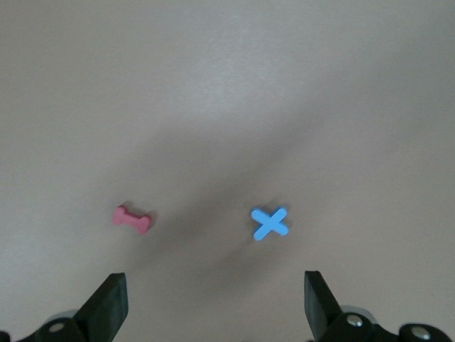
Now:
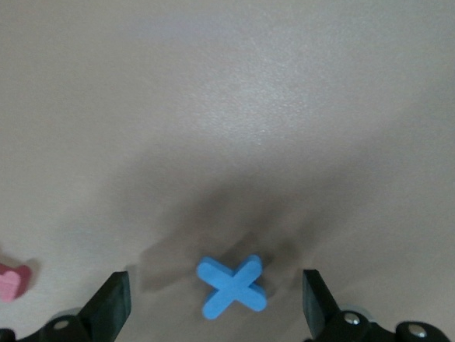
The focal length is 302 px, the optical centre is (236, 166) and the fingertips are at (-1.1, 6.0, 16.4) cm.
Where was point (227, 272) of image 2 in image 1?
[267, 215]
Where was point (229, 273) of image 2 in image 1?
[267, 215]
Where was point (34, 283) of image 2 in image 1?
[153, 224]
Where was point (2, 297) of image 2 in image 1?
[139, 231]
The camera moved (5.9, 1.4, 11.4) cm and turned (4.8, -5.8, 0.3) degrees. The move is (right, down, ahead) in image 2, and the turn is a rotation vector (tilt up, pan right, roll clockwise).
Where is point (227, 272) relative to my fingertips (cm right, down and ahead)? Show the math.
Match in image 1: (267, 215)
Lens distortion: small
Without the rotation = (267, 215) rotated by (-4.8, 5.8, -0.3) degrees = (300, 242)
Disparity in x = 300 - 227 = 73 px
Pixels from centre = 300 - 236 = 64 px
Depth = (focal length * move right - pixels from centre * move ahead) / disparity = (302 * 5.9 - 64 * 11.4) / 73 = (1781.8 - 729.6) / 73 = 1052.2 / 73 = 14.4 cm
Right of the camera = (x - centre x) * depth / focal length = (227 - 236) * 14.4 / 302 = -0.4 cm
Down from the camera = (y - centre y) * depth / focal length = (272 - 166) * 14.4 / 302 = 5.1 cm
From the fingertips = (right, down, depth) - fingertips = (-0.4, 5.1, 14.4) - (-1.1, 6.0, 16.4) = (0.7, -0.9, -2.0) cm
If I closed now, would that point be between the fingertips? maybe
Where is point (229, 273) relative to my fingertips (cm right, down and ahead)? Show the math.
Match in image 1: (267, 215)
Lens distortion: small
Without the rotation = (267, 215) rotated by (-4.8, 5.8, -0.3) degrees = (300, 242)
Disparity in x = 300 - 229 = 71 px
Pixels from centre = 300 - 236 = 64 px
Depth = (focal length * move right - pixels from centre * move ahead) / disparity = (302 * 5.9 - 64 * 11.4) / 71 = (1781.8 - 729.6) / 71 = 1052.2 / 71 = 14.8 cm
Right of the camera = (x - centre x) * depth / focal length = (229 - 236) * 14.8 / 302 = -0.3 cm
Down from the camera = (y - centre y) * depth / focal length = (273 - 166) * 14.8 / 302 = 5.2 cm
From the fingertips = (right, down, depth) - fingertips = (-0.3, 5.2, 14.8) - (-1.1, 6.0, 16.4) = (0.8, -0.8, -1.6) cm
If I closed now, would that point be between the fingertips? yes
